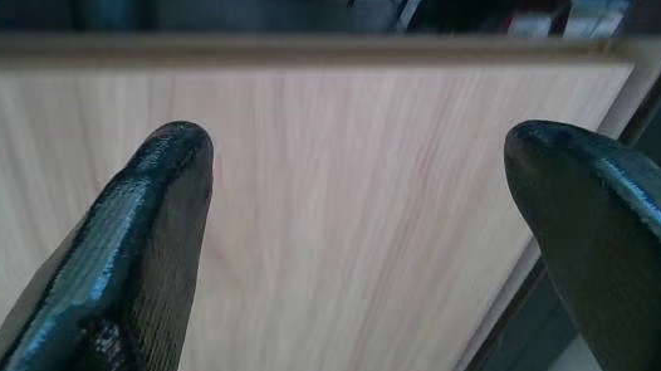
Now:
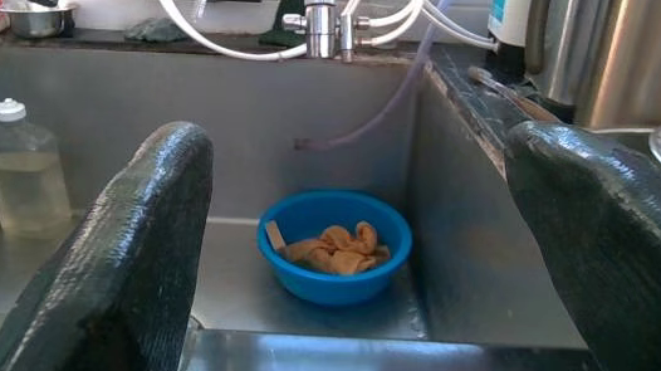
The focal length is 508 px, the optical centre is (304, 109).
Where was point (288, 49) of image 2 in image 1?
out of view
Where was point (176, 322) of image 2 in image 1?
on the gripper
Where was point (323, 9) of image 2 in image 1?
out of view
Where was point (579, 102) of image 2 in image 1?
out of view
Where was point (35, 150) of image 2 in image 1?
out of view
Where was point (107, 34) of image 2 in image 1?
out of view
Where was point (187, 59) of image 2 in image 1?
out of view
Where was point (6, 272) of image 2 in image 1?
out of view
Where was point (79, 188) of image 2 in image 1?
out of view
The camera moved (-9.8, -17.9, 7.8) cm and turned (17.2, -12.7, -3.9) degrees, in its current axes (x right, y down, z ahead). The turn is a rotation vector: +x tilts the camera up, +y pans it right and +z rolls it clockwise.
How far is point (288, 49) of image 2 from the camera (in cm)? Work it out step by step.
Same point in image 1: out of view, so can't triangulate
Depth by eye ≈ 56.0 cm
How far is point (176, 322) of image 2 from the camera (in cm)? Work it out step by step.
Same point in image 1: it moves with the camera, so can't triangulate
Depth by eye ≈ 7.6 cm
